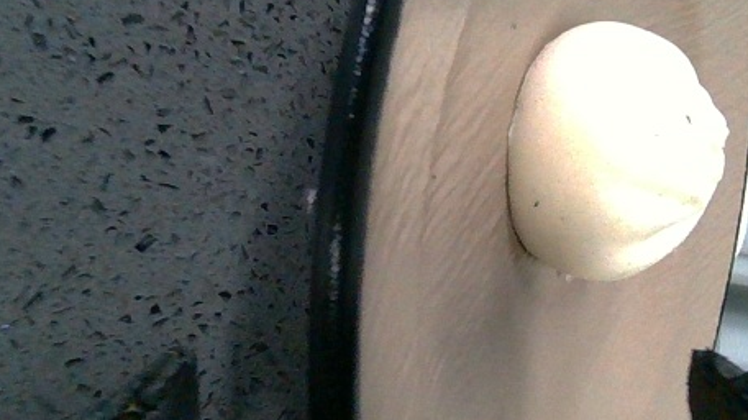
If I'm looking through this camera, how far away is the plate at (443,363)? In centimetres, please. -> It's about 12.9 cm away.
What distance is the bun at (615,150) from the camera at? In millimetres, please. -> It's roughly 125 mm from the lens.
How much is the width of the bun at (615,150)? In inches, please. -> Best guess: 1.8 in.
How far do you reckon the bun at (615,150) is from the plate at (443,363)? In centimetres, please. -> Close to 5.3 cm.
